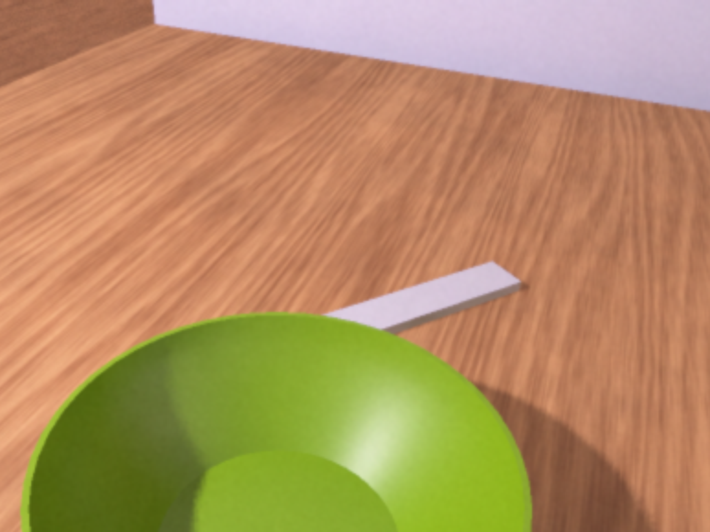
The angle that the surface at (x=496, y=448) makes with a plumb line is 23°.
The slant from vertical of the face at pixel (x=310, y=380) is 37°.
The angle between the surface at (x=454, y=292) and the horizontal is 1°.
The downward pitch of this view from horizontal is 32°.
